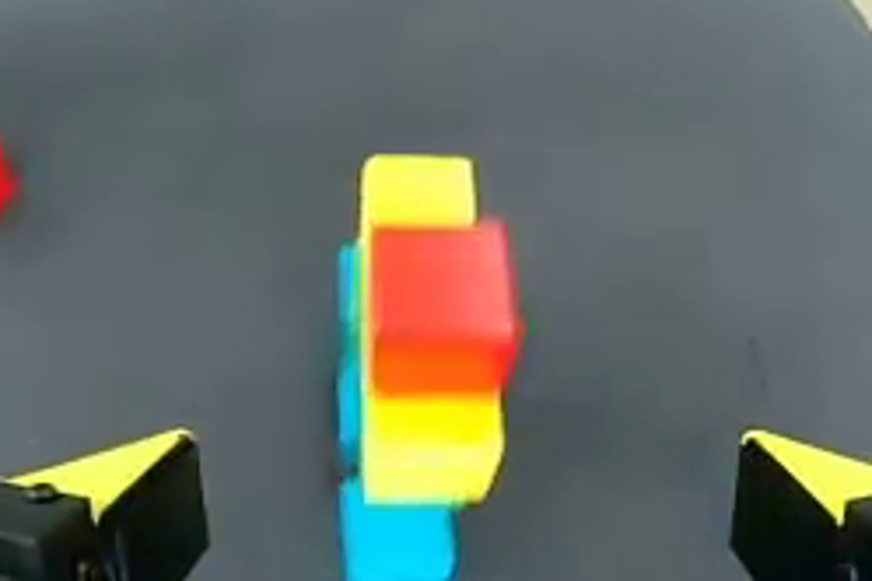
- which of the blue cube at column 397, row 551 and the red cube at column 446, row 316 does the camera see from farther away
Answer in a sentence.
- Measured from the camera, the farther of the blue cube at column 397, row 551 and the red cube at column 446, row 316 is the blue cube.
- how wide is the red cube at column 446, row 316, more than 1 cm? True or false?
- true
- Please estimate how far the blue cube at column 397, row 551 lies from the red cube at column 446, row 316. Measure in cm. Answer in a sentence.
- The straight-line distance between the blue cube at column 397, row 551 and the red cube at column 446, row 316 is 9.3 cm.
